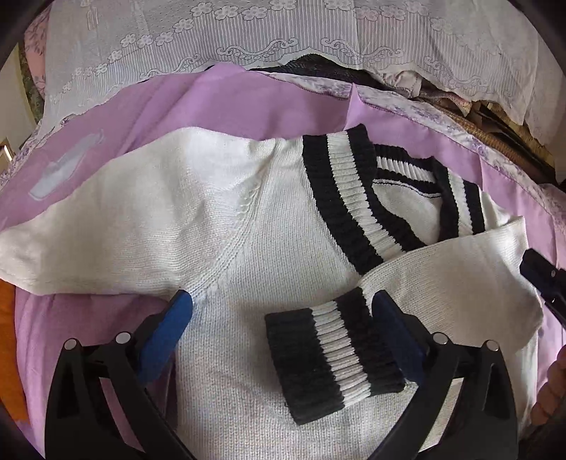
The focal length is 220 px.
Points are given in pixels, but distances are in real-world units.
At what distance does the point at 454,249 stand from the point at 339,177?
118 millimetres

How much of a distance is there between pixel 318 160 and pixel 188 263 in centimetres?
14.0

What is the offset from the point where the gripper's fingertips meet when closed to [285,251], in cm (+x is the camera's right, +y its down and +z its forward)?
(0.3, -2.2, 0.9)

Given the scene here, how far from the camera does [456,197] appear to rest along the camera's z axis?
0.187m

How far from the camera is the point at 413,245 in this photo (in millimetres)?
151

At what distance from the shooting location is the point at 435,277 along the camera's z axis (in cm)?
12.0

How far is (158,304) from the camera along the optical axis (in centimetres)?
10.3

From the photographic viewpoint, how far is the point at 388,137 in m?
0.238

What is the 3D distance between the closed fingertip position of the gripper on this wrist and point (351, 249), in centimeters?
5.6

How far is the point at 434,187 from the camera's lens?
19.6 centimetres

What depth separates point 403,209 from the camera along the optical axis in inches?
6.97

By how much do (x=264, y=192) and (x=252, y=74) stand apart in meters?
0.296

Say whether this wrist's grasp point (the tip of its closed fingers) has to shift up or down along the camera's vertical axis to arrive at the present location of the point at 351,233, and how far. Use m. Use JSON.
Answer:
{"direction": "up", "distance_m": 0.034}

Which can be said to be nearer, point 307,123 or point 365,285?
point 365,285

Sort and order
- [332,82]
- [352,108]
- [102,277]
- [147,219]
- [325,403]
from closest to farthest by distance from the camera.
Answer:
[325,403] < [102,277] < [147,219] < [352,108] < [332,82]

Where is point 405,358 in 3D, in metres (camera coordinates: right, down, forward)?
(0.050, 0.051, 0.066)

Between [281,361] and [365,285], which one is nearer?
[281,361]

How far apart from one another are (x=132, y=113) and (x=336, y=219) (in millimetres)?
352

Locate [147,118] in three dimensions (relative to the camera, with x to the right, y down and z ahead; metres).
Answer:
(-0.169, -0.142, 0.209)

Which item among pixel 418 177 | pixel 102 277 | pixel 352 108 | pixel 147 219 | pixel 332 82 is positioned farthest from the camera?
pixel 332 82

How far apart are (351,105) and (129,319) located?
0.995 ft

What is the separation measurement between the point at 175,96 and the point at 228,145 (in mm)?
161

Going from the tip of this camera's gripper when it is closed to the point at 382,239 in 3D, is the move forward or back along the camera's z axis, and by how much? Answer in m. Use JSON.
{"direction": "forward", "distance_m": 0.023}

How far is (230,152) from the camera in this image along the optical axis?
178mm

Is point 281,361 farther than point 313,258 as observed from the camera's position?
No

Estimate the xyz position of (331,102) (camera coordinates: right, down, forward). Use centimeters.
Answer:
(7.6, -19.6, 28.4)

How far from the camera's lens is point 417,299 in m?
0.111
